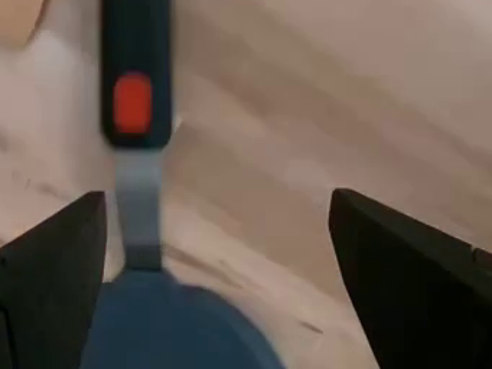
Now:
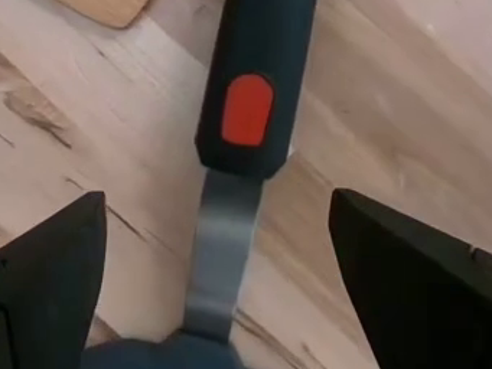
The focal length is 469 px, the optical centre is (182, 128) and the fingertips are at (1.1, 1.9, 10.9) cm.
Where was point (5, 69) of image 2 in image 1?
out of view
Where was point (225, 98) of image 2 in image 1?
[113, 95]
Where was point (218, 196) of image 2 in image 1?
[128, 167]
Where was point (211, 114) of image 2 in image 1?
[107, 107]
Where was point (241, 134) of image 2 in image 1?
[131, 122]
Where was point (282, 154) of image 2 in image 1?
[167, 130]
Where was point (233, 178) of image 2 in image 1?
[137, 151]
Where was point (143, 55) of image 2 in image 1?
[45, 62]
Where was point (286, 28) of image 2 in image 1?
[150, 29]
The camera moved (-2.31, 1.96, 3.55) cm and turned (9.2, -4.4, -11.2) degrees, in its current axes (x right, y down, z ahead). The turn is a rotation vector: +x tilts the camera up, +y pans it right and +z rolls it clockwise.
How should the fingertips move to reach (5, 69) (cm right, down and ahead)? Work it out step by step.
Match in image 1: out of view, so can't triangulate
Depth by eye ≈ 16.4 cm
Right of the camera = (x − centre x) × depth ÷ focal length = (5 − 182) × 16.4 ÷ 469 = -6.2 cm
Down from the camera = (y − centre y) × depth ÷ focal length = (69 − 128) × 16.4 ÷ 469 = -2.1 cm
Offset = (right, down, depth) − fingertips = (-6.2, -2.1, 16.4) − (1.1, 1.9, 10.9) = (-7.3, -4.0, 5.5) cm
Is that point where the fingertips would close? no
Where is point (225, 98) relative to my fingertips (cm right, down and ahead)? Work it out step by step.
Match in image 1: (113, 95)
Lens distortion: small
Corrected for the turn = (113, 95) rotated by (-9.2, 4.4, 11.2) degrees = (150, 161)
Parallax in x = 150 − 225 = -75 px
Pixels from centre = 150 − 182 = -32 px
Depth = (focal length × move right − pixels from centre × move ahead) ÷ parallax = (469 × (-2.31) − (-32) × 3.55) ÷ (-75) = (-1083.39 − (-113.6)) ÷ (-75) = -969.79 ÷ (-75) = 12.9 cm
Right of the camera = (x − centre x) × depth ÷ focal length = (225 − 182) × 12.9 ÷ 469 = 1.2 cm
Down from the camera = (y − centre y) × depth ÷ focal length = (98 − 128) × 12.9 ÷ 469 = -0.8 cm
Offset = (right, down, depth) − fingertips = (1.2, -0.8, 12.9) − (1.1, 1.9, 10.9) = (0.1, -2.7, 2.0) cm
Is that point where the fingertips would close? no
